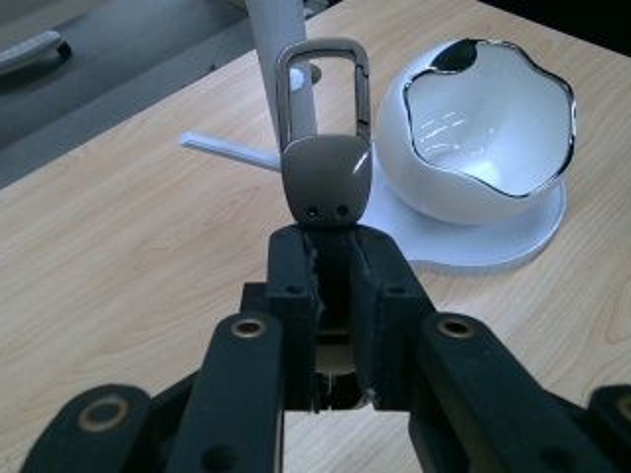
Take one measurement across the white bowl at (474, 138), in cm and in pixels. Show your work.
Physical span ≈ 12.5 cm
Edge pixels: (475, 40), (475, 223)
Span in pixels = 223 − 40 = 183 px
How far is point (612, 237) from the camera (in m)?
0.32
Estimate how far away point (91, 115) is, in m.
1.49
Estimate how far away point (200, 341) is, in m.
0.32
